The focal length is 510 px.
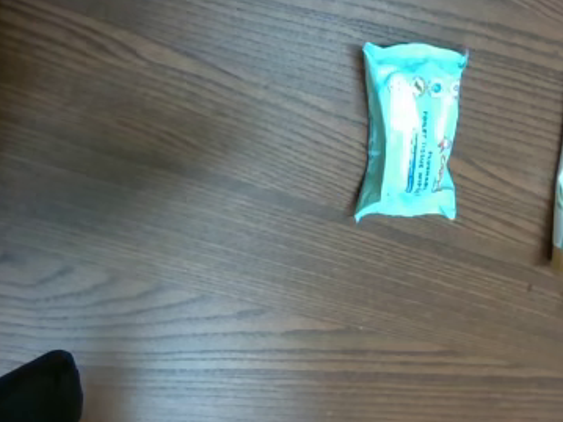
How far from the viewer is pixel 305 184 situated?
0.38m

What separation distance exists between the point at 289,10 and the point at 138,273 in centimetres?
21.1

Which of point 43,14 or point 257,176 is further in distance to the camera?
point 257,176

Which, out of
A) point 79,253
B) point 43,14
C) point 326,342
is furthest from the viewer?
point 326,342

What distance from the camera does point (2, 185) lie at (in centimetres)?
34.6

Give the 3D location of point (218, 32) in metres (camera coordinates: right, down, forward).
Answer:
(-0.040, -0.117, 0.337)

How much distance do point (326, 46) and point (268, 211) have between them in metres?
0.12

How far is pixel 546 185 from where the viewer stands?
40.8 centimetres

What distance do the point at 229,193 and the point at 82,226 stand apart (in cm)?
10.1

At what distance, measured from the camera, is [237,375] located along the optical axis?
414 mm

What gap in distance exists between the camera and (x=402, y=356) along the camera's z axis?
0.43m

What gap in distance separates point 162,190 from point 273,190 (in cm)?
7.7

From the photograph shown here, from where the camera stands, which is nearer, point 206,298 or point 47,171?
point 47,171

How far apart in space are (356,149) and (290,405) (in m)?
0.22

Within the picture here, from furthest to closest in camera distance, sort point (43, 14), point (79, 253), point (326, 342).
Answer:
point (326, 342) → point (79, 253) → point (43, 14)

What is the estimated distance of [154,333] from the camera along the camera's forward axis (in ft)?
1.29

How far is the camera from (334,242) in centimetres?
39.2

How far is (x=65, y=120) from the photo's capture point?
34.0cm

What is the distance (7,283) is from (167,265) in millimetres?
104

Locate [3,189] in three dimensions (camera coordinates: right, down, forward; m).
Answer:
(-0.177, -0.014, 0.347)

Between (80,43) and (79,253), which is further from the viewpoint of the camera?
(79,253)

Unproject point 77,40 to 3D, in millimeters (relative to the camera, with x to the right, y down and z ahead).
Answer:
(-125, -106, 327)

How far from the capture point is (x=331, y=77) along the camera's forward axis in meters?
0.36
